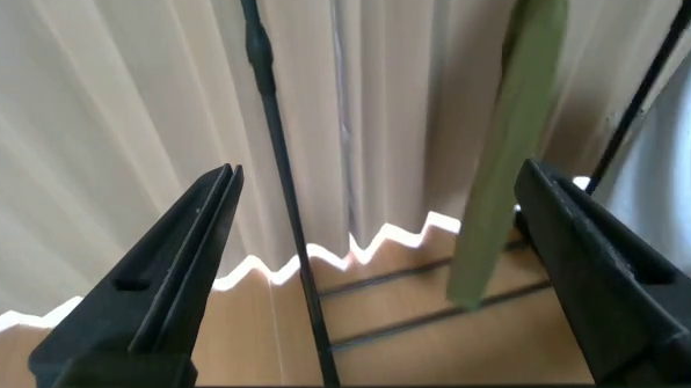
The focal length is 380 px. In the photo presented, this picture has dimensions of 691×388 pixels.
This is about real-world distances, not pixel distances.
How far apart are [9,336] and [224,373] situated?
68.8 centimetres

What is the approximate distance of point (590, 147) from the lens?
3.896 ft

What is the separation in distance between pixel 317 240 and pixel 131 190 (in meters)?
0.533

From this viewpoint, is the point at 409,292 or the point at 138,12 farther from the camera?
the point at 409,292

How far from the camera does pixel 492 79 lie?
914mm

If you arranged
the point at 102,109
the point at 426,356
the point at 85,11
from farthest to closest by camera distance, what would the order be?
the point at 426,356, the point at 102,109, the point at 85,11

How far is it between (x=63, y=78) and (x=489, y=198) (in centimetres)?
79.8

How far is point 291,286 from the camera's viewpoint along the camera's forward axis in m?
1.200

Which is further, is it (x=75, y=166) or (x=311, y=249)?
(x=311, y=249)

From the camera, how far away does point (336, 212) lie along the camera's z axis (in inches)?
42.78

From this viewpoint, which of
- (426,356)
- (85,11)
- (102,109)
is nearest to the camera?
(85,11)

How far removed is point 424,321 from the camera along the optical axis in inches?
42.56

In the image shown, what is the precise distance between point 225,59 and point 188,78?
0.090 meters

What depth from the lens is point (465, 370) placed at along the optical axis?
98.4 centimetres

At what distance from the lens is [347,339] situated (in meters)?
1.056

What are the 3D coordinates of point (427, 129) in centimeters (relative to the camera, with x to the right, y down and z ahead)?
(20.8, -16.7, 96.5)

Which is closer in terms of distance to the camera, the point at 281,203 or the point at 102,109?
the point at 102,109

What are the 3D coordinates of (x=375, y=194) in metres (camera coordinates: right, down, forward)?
(0.084, -0.001, 1.102)

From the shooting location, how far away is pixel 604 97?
1.050 meters

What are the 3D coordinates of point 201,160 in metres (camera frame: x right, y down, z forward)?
(-0.337, -0.079, 0.876)

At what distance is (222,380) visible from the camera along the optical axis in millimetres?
1011

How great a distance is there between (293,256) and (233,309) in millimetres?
242

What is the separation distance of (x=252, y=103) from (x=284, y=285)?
2.079 ft
